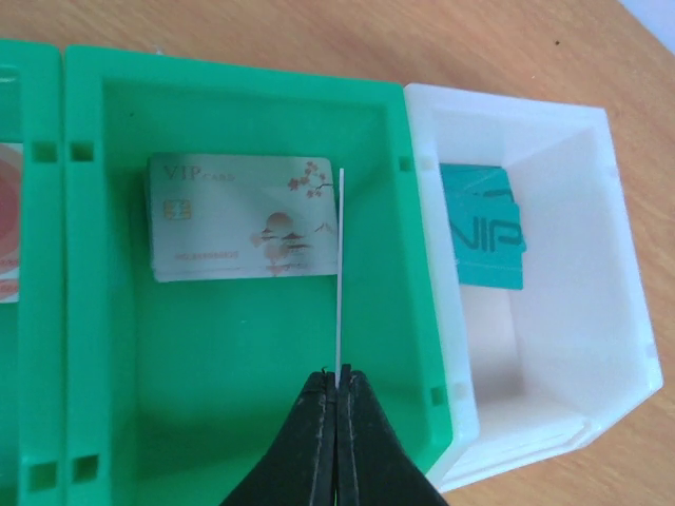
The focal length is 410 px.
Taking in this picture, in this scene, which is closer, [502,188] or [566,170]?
[566,170]

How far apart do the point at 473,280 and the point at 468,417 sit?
0.097 meters

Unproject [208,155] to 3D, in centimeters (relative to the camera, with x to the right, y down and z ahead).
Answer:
(-5.9, -4.4, 19.3)

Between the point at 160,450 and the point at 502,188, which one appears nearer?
the point at 160,450

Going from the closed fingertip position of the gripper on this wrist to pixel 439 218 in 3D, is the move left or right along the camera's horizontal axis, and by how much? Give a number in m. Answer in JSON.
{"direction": "right", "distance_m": 0.041}

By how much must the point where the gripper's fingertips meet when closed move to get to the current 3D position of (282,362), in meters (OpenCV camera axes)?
(-0.027, 0.023, 0.112)

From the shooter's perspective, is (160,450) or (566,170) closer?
(160,450)

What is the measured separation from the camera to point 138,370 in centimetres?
18.3

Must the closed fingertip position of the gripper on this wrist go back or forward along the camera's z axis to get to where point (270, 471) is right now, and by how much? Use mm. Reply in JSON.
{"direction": "back", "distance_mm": 39}

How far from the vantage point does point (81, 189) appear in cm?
12.0

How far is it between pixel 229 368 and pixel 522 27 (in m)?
0.326

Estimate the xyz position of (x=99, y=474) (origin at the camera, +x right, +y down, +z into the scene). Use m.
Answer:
(-0.062, 0.060, 0.108)

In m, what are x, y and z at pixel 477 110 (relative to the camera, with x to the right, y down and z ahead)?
(0.065, -0.063, 0.186)

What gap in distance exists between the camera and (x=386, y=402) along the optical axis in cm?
17.6

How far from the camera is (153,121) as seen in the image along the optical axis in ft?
0.522

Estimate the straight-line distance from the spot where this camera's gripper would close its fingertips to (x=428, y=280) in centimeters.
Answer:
7.5

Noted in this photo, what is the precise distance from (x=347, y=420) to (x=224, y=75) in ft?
0.405

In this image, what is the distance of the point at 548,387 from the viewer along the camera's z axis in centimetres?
24.0

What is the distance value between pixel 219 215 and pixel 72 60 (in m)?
0.082

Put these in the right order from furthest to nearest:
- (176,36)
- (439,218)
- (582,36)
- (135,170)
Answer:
(582,36), (176,36), (135,170), (439,218)

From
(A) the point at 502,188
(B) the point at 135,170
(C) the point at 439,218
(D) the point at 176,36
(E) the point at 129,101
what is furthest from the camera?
(A) the point at 502,188

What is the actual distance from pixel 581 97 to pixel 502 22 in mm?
89

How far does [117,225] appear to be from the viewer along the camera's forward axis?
0.149 m

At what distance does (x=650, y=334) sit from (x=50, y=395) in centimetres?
24.5

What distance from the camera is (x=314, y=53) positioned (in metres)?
0.249

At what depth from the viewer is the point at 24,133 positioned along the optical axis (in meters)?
0.119

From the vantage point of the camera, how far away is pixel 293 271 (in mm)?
200
